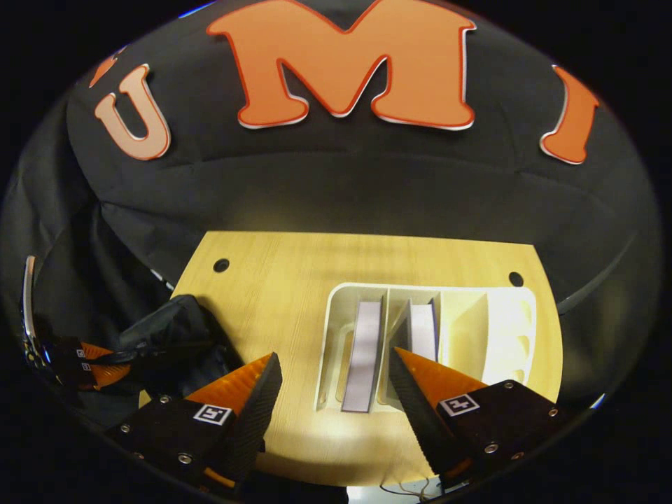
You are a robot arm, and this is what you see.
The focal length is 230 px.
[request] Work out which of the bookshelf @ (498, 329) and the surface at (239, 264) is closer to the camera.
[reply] bookshelf @ (498, 329)
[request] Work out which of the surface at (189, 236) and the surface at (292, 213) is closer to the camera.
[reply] surface at (292, 213)
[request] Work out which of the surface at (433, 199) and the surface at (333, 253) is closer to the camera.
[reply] surface at (433, 199)
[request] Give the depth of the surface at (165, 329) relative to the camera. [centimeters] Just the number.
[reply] 39.0
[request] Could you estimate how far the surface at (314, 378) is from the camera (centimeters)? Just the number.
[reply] 40.0
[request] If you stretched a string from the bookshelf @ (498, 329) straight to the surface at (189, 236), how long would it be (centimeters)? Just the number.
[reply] 99.0
